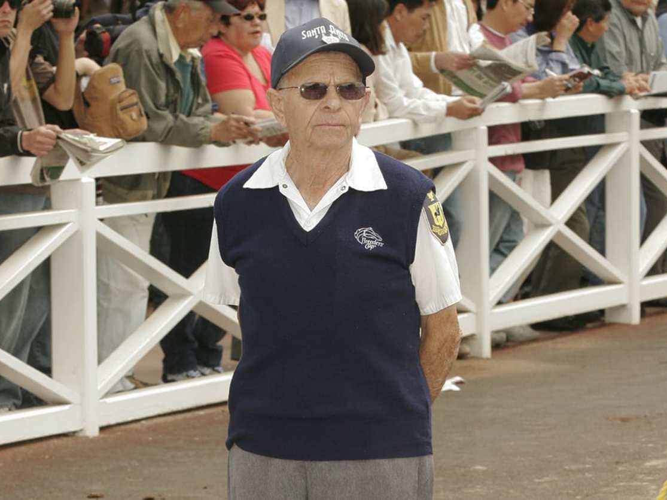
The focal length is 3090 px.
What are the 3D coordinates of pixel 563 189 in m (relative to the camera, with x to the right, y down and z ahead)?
(1.53, -0.40, 20.50)

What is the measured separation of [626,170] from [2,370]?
7.76 metres

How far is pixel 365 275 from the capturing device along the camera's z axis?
6.57m

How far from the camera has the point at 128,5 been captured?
62.9 ft

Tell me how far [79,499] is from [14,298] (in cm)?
194

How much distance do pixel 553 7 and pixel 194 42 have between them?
16.4 feet

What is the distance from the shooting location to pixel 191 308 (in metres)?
15.1

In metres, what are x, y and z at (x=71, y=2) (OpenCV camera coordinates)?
(-1.17, -1.11, 13.81)

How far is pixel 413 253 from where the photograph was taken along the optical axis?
669 centimetres

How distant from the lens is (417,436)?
669cm

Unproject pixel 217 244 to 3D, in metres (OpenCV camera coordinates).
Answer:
(-0.26, -0.01, 7.03)

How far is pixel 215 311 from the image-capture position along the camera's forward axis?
50.2 ft

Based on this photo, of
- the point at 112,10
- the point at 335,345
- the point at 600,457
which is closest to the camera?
the point at 335,345

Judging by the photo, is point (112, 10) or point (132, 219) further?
point (112, 10)

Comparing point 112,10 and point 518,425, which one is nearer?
point 518,425

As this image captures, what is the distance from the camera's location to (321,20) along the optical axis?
22.5 ft

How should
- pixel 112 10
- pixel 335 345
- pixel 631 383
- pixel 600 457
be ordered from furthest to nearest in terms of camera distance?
pixel 112 10, pixel 631 383, pixel 600 457, pixel 335 345

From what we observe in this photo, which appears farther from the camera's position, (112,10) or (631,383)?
(112,10)

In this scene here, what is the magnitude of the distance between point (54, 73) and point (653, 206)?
8966mm

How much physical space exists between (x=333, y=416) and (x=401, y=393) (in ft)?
0.56

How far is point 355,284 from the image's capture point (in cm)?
656

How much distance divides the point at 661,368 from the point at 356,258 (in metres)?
10.8

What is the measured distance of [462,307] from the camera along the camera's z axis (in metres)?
18.5
